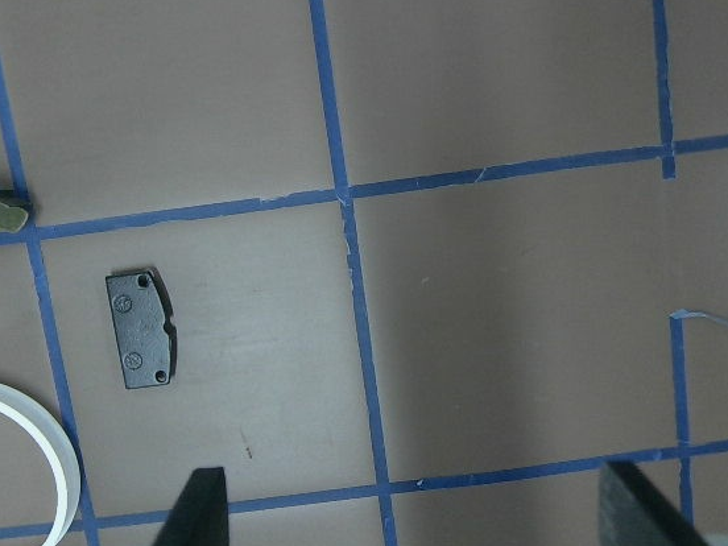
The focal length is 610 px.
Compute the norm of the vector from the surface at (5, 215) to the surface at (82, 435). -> Looks like 7.1 inches.
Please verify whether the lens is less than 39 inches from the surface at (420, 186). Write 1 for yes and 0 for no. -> 1
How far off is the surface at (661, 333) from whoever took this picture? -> Somewhere near 18.7 inches.
